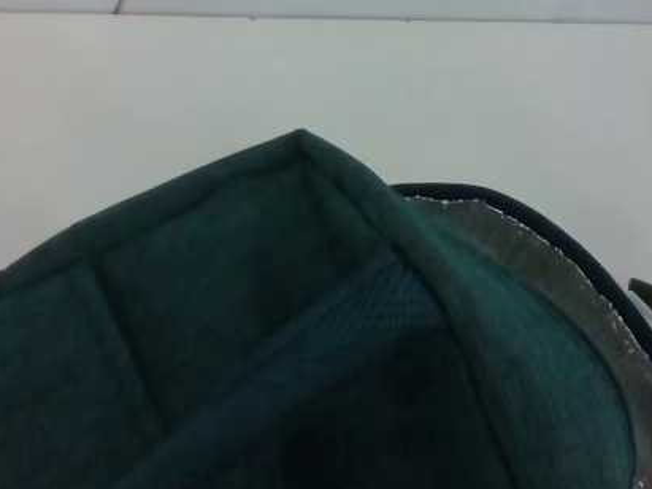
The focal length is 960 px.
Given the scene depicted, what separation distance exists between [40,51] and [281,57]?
14.7 centimetres

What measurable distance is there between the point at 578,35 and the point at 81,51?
0.435 meters

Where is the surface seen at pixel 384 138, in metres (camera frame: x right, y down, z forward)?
(0.035, -0.062, 0.567)

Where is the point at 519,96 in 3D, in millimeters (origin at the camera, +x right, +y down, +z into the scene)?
(134, -103, 671)

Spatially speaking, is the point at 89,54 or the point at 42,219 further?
the point at 89,54

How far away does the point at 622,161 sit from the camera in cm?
68.9

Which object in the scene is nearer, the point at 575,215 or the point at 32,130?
the point at 32,130

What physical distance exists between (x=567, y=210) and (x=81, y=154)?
1.045 ft

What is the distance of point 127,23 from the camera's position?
20.13 inches

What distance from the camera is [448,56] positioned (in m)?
0.654

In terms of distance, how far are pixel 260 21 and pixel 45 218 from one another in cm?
21.5

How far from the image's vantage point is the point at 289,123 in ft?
1.744

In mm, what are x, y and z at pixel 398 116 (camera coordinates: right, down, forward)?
(44, -78, 587)

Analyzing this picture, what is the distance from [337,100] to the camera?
56.5cm

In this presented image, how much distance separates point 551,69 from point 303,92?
0.805 feet

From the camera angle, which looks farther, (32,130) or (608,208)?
(608,208)

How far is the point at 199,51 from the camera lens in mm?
527

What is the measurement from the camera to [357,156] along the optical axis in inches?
21.48

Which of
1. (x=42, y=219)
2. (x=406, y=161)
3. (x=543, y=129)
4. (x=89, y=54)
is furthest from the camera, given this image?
(x=543, y=129)

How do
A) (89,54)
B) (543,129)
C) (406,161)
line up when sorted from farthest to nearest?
(543,129)
(406,161)
(89,54)

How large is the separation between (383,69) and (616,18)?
0.294 metres

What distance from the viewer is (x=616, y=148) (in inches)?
27.33

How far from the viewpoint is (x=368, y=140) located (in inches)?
22.00
